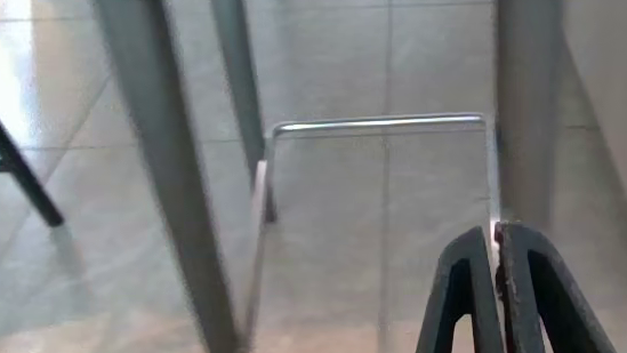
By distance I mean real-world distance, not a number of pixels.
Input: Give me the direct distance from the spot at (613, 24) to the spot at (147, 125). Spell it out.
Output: Seventy-four centimetres
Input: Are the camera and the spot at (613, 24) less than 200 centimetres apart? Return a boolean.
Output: True
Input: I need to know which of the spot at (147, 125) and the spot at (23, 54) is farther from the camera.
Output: The spot at (23, 54)
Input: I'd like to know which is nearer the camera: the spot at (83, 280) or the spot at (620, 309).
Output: The spot at (620, 309)
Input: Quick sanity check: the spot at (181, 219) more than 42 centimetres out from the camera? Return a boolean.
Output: True
